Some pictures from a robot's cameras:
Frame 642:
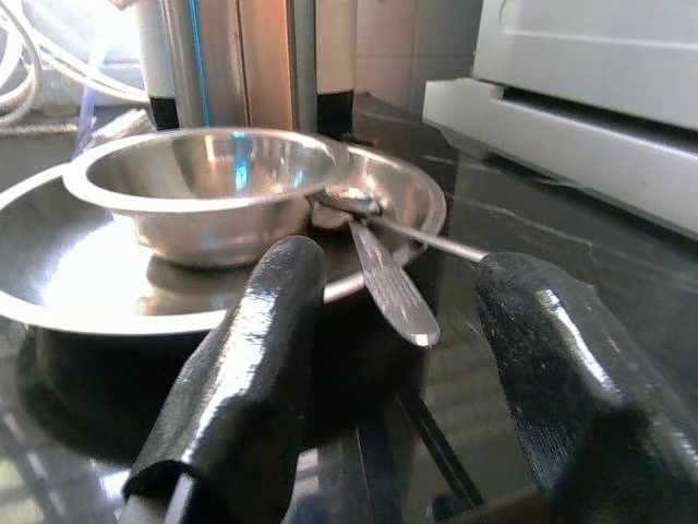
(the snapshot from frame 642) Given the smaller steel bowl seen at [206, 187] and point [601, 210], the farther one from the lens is point [601, 210].
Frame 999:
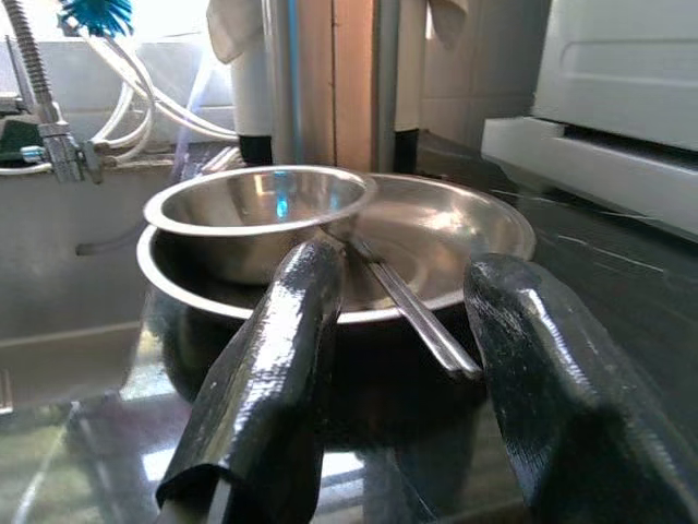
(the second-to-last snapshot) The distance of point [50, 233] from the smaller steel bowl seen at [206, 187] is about 7 centimeters.
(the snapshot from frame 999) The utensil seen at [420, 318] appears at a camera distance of 15 centimeters.
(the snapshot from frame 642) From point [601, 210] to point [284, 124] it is 24 centimeters.
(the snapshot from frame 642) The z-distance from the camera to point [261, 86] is 34 centimeters.
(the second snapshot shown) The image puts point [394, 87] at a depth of 38 centimeters.
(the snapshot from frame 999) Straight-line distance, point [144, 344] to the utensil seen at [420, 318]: 12 centimeters.
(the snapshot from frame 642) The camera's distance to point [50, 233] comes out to 20 centimeters.
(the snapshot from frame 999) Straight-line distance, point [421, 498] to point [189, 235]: 14 centimeters.
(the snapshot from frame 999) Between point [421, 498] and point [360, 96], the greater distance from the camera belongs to point [360, 96].
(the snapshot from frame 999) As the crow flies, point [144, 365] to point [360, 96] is 28 centimeters.
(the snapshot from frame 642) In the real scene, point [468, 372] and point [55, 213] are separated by 20 centimeters, point to point.
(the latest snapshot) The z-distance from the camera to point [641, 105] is 37 centimeters.
